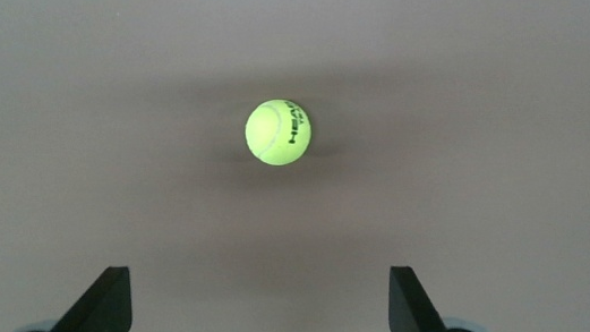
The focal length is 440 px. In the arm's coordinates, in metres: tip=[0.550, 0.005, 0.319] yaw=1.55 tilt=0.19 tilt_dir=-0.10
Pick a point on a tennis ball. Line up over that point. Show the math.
Tennis ball: pixel (279, 126)
Where the gripper would land: (282, 84)
Gap right in the picture ≈ -0.002 m
Gap up in the picture ≈ -0.029 m
Picture right, in the arm's axes = (cos(yaw), sin(yaw)) = (cos(1.55), sin(1.55)) = (0.021, 1.000)
Picture up, in the arm's axes = (-sin(yaw), cos(yaw)) = (-1.000, 0.021)
Move = gap right × picture right + gap up × picture up = -0.002 × (0.021, 1.000) + (-0.029) × (-1.000, 0.021) = (0.029, -0.003) m
Target = tip + move = (0.550, 0.005) + (0.029, -0.003) = (0.579, 0.002) m
Length of the move = √(0.029² + (-0.003)²) = 0.029 m
Lined up before the move (within 0.02 m)? 0.029 ≥ 0.02, so no
